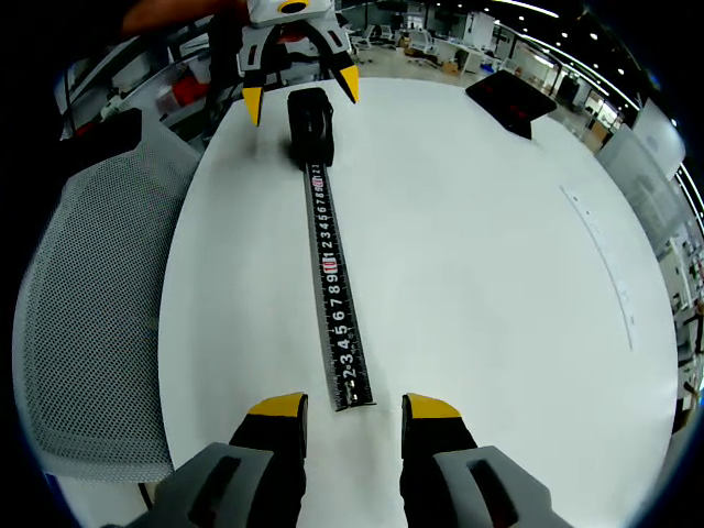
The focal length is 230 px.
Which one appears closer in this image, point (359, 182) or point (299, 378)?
point (299, 378)

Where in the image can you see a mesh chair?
[88,320]

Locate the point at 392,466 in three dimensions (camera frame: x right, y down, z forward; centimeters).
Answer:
(2.6, 12.9, 12.2)

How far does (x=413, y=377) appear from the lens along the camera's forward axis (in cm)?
15.0

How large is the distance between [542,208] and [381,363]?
284 mm

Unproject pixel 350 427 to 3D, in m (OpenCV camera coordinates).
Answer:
(-0.003, 0.099, 0.136)

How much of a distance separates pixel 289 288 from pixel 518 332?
195 mm

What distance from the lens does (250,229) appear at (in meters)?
0.204

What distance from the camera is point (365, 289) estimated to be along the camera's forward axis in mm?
177

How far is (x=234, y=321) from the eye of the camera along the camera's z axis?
0.546 ft

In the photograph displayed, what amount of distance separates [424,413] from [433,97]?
20.65 inches

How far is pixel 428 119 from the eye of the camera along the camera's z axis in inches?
11.67

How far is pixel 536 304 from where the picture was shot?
0.556ft

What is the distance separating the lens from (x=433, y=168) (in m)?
0.239

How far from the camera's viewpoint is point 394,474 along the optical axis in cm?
11.9

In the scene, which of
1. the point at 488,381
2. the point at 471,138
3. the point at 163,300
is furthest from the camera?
the point at 471,138

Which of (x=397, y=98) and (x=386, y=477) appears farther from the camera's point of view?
(x=397, y=98)

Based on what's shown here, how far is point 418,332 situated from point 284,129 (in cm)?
33.0
